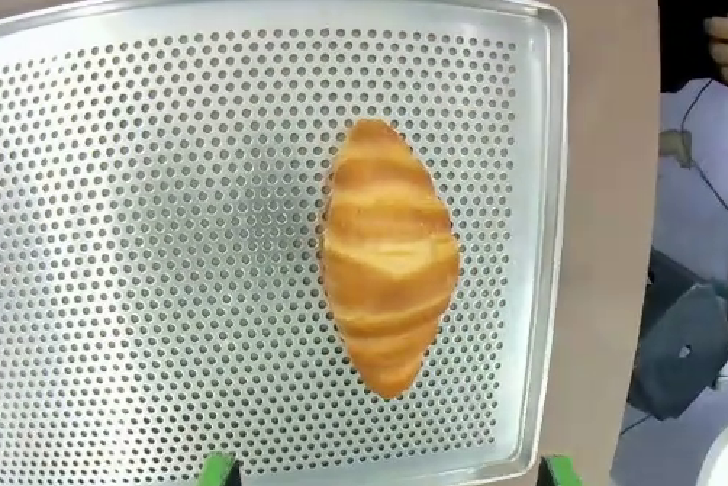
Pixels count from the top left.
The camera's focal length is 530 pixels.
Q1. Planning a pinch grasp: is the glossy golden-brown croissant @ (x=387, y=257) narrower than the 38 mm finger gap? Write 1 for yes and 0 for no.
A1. 0

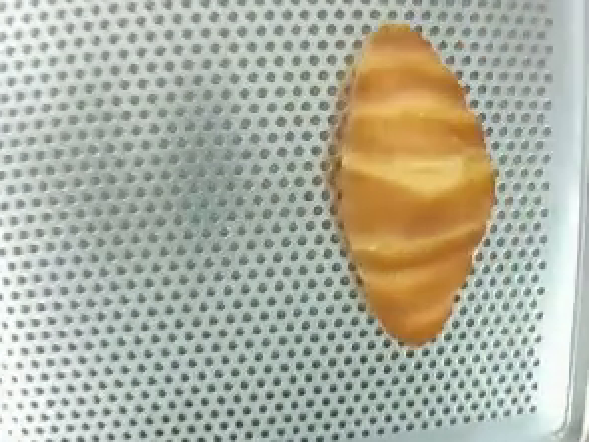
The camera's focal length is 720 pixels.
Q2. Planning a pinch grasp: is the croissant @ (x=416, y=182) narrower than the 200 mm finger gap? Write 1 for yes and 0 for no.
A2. 1

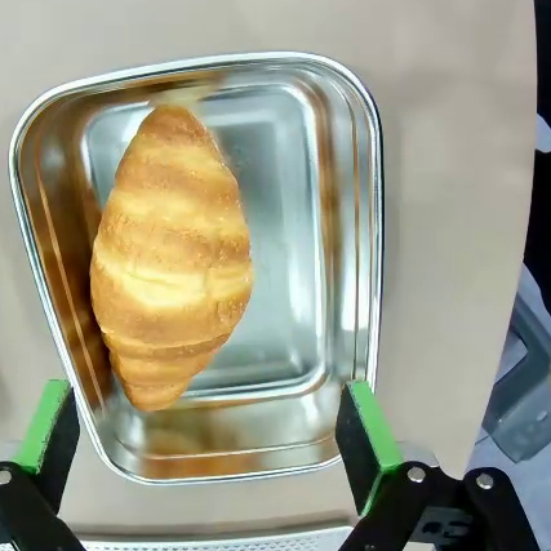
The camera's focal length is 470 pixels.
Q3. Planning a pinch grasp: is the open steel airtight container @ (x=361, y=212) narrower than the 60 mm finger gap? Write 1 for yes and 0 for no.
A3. 0

